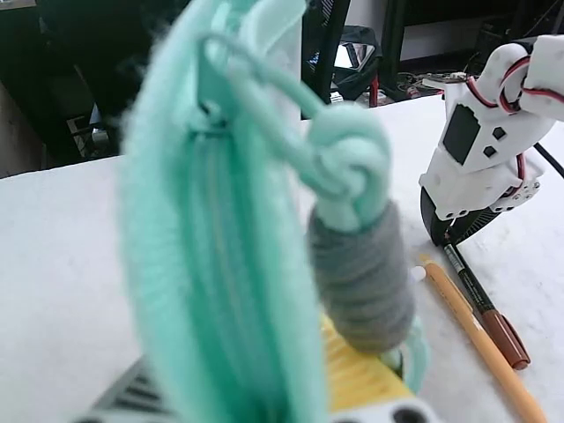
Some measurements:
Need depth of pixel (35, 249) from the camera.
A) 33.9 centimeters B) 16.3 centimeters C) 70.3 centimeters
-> A
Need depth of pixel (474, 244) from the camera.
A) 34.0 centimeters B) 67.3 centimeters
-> A
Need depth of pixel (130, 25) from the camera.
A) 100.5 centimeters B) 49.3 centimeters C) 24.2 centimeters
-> B
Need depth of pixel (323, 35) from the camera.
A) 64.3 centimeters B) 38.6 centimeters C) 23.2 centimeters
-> A
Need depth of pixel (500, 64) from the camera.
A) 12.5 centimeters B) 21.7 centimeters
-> B
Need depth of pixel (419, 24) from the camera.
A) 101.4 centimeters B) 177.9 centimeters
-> B
